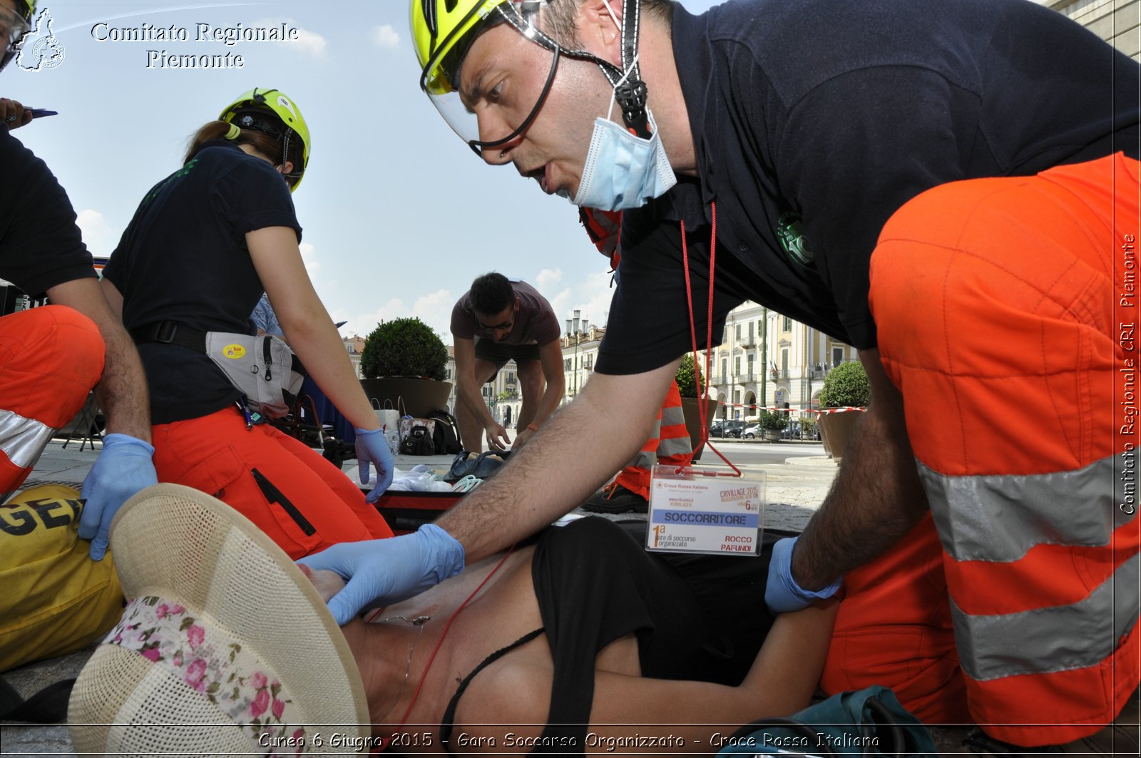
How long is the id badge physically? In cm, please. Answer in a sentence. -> The longest side of the id badge is approximately 11.1cm.
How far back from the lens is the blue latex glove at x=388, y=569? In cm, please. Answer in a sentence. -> The camera is separated from the blue latex glove at x=388, y=569 by 83.7cm.
